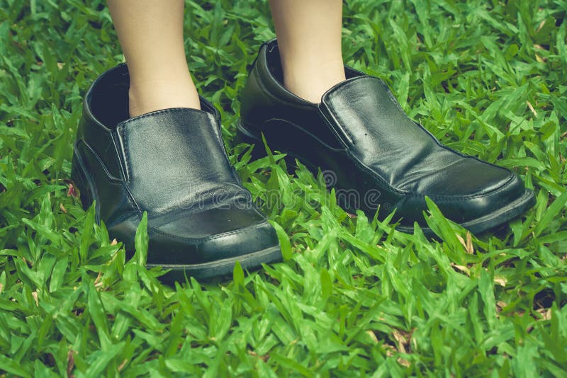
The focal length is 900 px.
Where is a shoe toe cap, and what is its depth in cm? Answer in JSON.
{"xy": [201, 236], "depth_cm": 59.0}
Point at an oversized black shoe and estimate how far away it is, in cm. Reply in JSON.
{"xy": [376, 150], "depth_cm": 65.3}
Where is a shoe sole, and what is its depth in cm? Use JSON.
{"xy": [468, 225], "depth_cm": 62.4}
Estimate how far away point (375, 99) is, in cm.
66.4
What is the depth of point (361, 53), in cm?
90.3
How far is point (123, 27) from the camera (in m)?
0.62
